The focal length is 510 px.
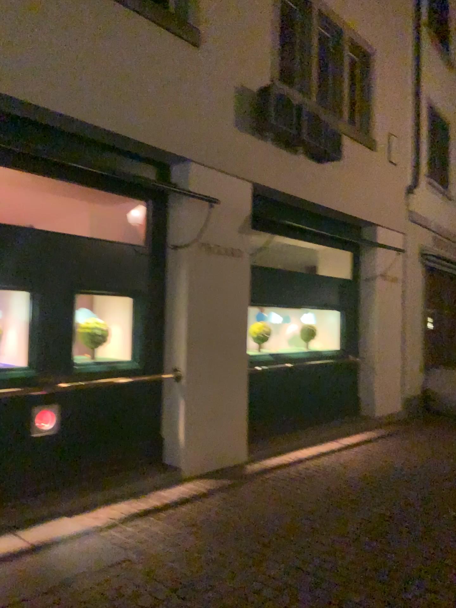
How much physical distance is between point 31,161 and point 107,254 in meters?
1.04

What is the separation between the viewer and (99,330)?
4.72m

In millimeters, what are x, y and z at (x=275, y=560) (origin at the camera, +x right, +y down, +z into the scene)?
(322, 1751, 3377)

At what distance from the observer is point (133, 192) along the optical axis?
4691mm

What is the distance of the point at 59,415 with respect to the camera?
14.1 feet

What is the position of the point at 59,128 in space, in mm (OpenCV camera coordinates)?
(-1328, -1340, 4020)

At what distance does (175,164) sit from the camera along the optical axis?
4.74 m

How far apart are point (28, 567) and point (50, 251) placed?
2.34 meters

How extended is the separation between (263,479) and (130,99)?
12.3ft

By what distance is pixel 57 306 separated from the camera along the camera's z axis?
4.28 m

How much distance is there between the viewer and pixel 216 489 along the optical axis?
4645 mm

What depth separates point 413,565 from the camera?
11.2ft

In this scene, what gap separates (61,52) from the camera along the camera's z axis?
12.9ft

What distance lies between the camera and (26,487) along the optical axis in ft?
13.1

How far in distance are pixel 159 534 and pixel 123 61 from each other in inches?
151

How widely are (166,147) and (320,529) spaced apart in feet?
11.6

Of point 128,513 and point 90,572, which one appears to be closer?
point 90,572

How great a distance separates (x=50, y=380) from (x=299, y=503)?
238 centimetres

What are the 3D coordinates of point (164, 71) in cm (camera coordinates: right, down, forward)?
(-59, -212, 476)
